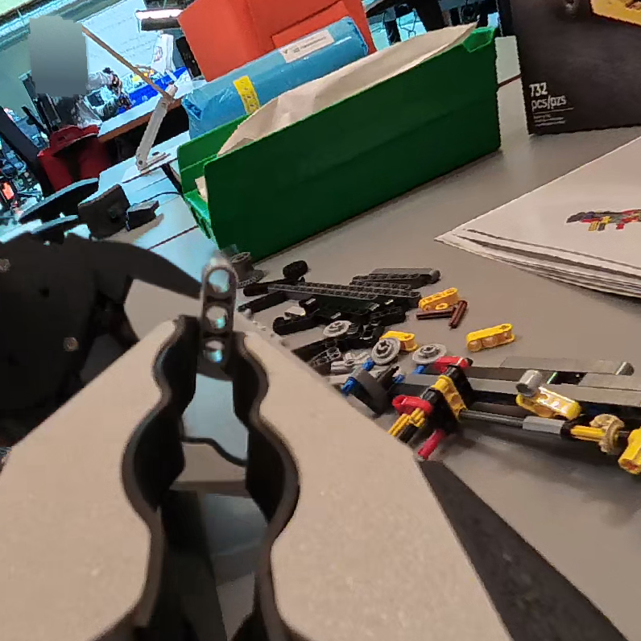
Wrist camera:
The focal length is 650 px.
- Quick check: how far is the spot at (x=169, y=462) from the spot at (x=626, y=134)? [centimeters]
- roughly 56.9cm
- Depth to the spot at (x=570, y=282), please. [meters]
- roughly 0.393m
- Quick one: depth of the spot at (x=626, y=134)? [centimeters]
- roughly 58.7cm
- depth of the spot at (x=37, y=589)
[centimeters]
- roughly 6.8cm
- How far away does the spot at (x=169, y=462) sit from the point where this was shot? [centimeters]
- roughly 10.7cm
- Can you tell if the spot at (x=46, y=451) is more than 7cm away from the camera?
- yes
